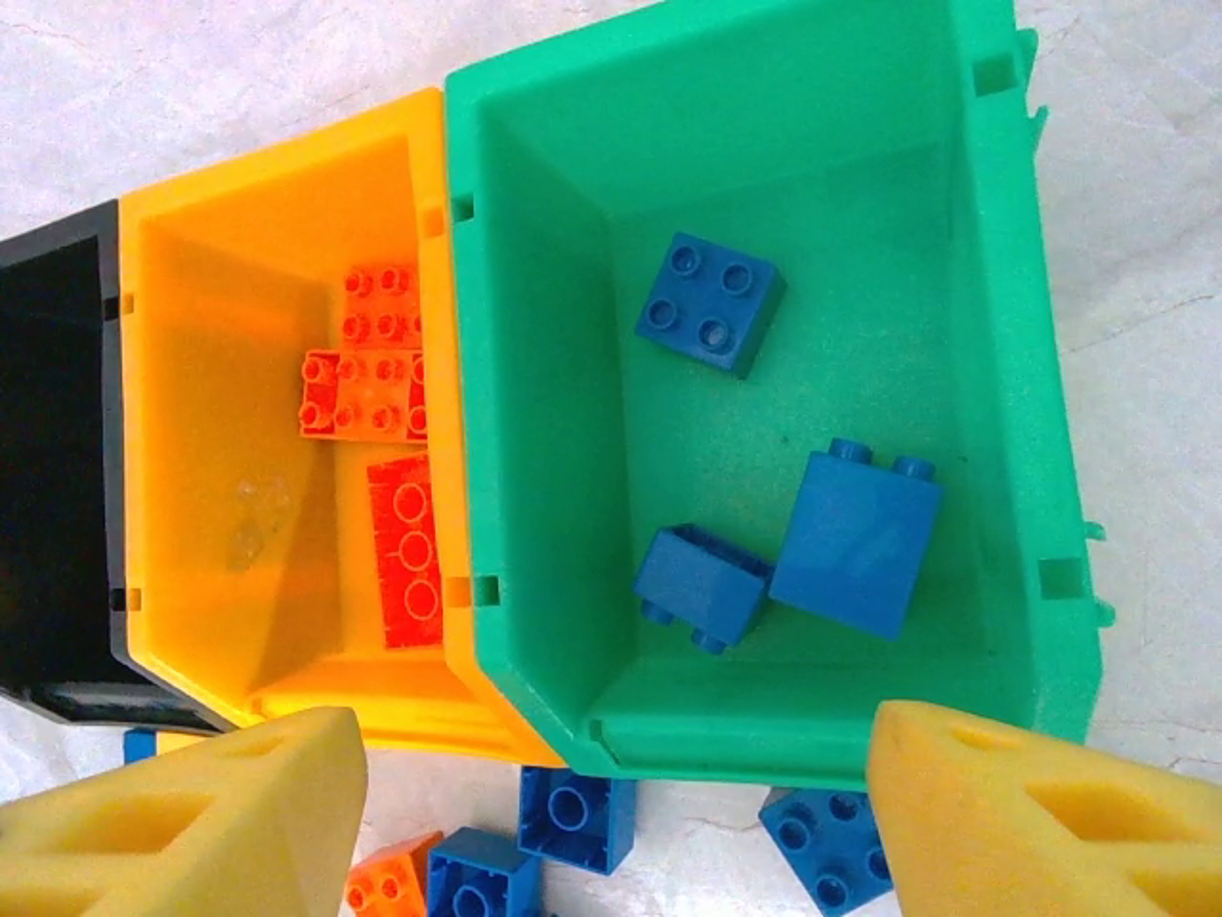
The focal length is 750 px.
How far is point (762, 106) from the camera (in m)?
0.182
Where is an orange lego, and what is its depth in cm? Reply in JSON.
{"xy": [384, 887], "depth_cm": 25.1}
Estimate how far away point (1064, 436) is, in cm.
12.6
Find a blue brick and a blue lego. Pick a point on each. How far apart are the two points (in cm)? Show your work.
Blue brick: pixel (575, 820), depth ≈ 22.5 cm
Blue lego: pixel (715, 297), depth ≈ 20.9 cm
Difference in the image plane ≈ 15.9 cm
Depth difference = 22.5 − 20.9 = 1.6 cm
Distance = √(difference in the image plane² + depth difference²) = √(15.9² + 1.6²) = 16.0 cm
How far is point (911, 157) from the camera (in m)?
0.207
